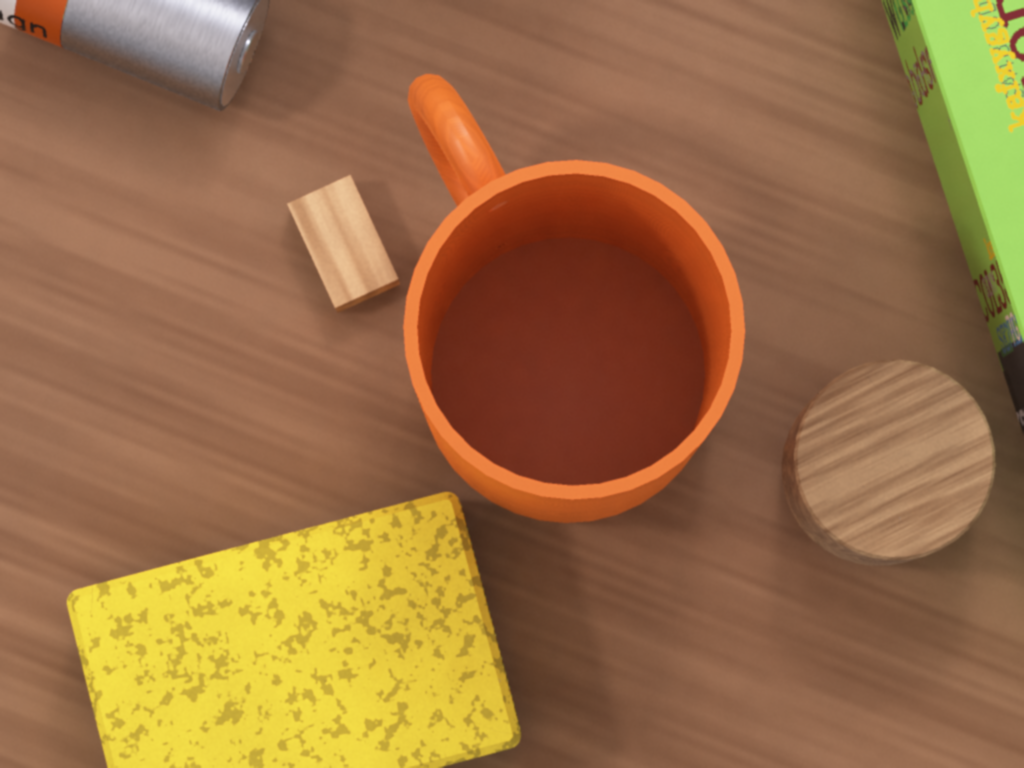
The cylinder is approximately two inches in width.
